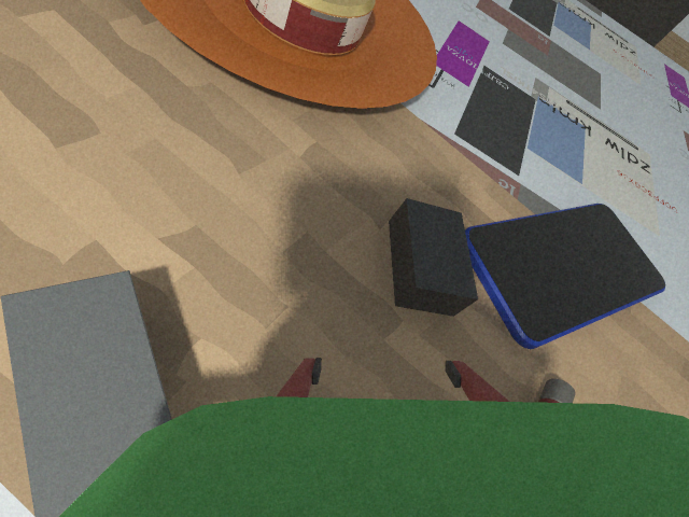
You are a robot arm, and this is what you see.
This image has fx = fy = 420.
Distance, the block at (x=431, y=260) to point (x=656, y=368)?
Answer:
Somewhere around 17.0cm.
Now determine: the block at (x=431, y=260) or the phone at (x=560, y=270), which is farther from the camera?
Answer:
the phone
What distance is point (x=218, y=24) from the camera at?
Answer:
That's 25.4cm.
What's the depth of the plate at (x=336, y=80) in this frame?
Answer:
The depth is 26.4cm.
